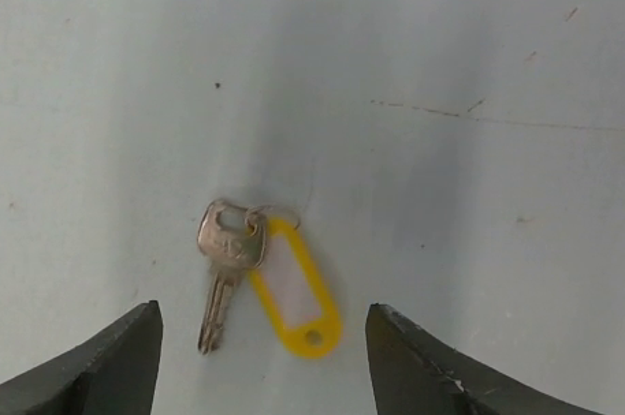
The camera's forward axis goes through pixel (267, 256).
Operator: In inches, what is the displacement from the camera's optical center to the yellow tag? Use the axes x right, y down, z forward.
Robot: (0.4, 0.5, 7.3)
Operator: Estimate the camera-relative 3D coordinates of the key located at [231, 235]. Units: inches. Axes: x right, y down, z forward.
Robot: (-0.5, -0.3, 7.5)
